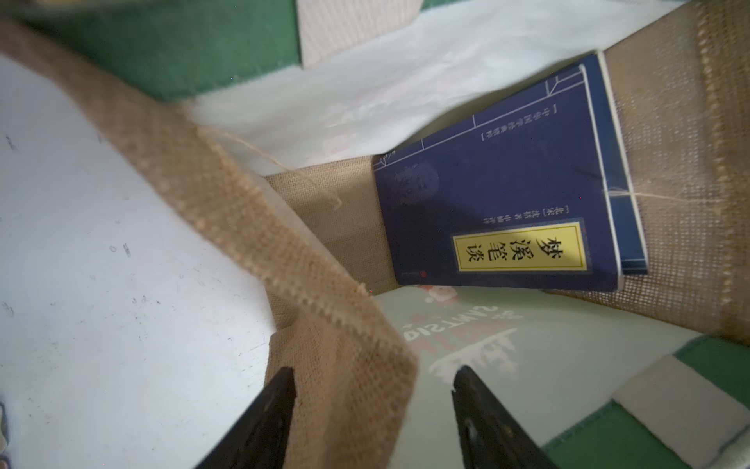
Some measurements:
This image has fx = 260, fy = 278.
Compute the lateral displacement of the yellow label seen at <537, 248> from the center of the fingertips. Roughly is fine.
Right: 117 mm
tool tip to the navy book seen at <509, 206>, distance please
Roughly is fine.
156 mm
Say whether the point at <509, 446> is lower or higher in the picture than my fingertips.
Lower
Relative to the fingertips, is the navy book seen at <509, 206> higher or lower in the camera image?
Higher
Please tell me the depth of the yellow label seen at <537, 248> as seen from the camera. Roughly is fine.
187 mm
